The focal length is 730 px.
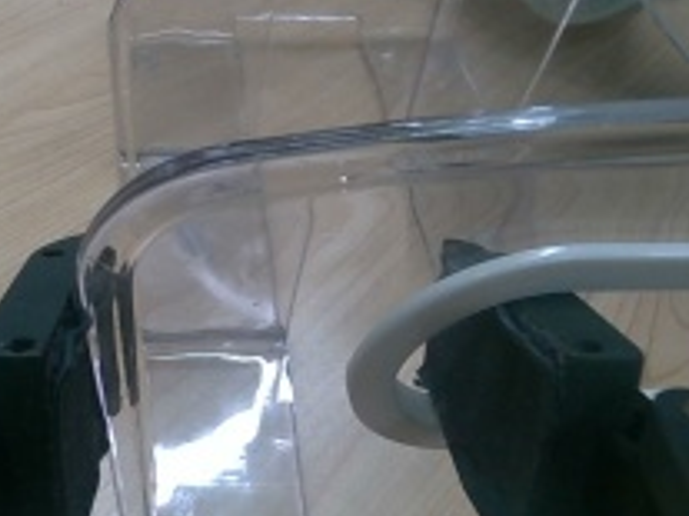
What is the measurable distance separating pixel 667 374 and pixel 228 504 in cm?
14.4

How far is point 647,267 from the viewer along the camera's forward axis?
0.093 metres

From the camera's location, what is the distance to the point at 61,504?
0.076 m

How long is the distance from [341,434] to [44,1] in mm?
244

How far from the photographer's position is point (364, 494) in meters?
0.198

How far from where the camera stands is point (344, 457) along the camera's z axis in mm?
203

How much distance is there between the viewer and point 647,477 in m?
0.077

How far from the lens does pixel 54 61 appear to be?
0.294 m

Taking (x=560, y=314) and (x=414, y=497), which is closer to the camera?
(x=560, y=314)

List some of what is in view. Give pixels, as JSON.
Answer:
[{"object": "rack", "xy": [520, 154]}]

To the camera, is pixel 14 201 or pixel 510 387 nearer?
pixel 510 387

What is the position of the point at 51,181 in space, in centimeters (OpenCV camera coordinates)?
(-10.7, -2.8, 25.2)

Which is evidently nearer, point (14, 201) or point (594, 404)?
point (594, 404)

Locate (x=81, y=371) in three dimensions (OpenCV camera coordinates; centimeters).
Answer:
(-3.1, 1.3, 8.2)

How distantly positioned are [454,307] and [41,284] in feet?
0.171

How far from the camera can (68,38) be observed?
305mm

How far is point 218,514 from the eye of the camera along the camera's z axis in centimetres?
18.8

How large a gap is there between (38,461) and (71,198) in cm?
19.1
